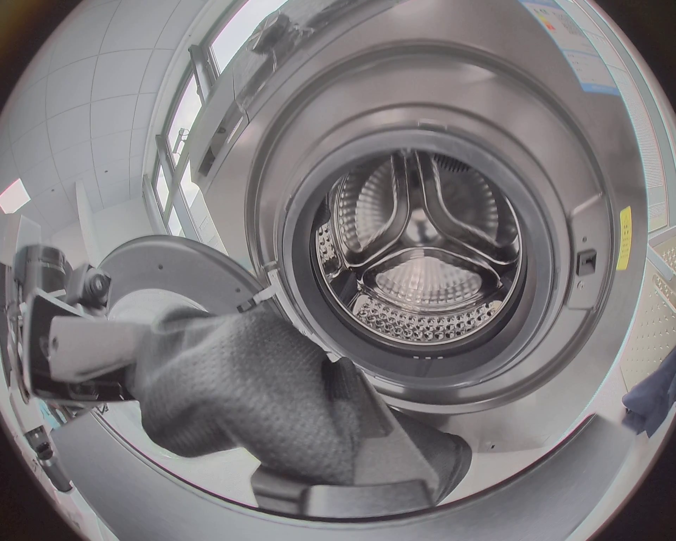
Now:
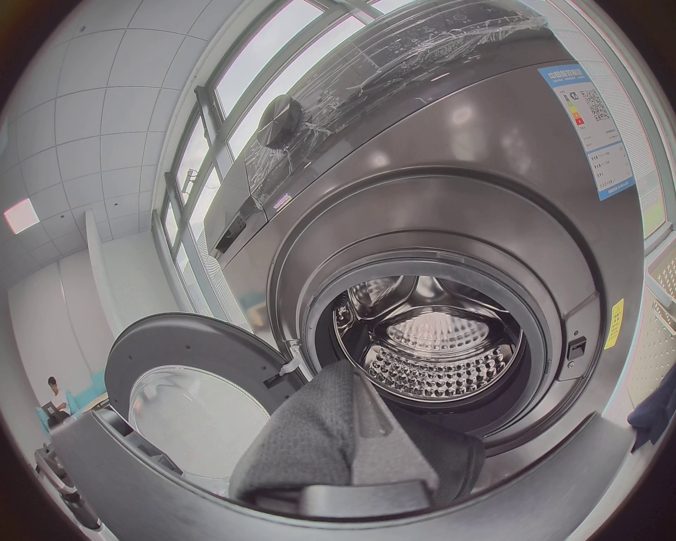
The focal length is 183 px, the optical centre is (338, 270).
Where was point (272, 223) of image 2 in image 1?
[253, 123]
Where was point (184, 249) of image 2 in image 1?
[175, 213]
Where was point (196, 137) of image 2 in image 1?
[188, 95]
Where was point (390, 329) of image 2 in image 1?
[379, 277]
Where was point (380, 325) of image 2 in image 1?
[369, 272]
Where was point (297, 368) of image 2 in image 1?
[274, 295]
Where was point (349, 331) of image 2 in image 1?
[336, 277]
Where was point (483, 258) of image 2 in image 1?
[475, 131]
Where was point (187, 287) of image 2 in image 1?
hidden
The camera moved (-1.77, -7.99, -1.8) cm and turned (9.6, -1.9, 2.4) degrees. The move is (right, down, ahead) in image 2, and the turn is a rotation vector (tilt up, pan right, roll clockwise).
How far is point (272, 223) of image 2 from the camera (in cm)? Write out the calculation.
Match in image 1: (253, 123)
Lens distortion: too large to triangulate
Estimated depth: about 21.5 cm
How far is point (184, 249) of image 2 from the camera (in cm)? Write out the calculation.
Match in image 1: (175, 213)
Lens distortion: too large to triangulate
Estimated depth: about 217.0 cm
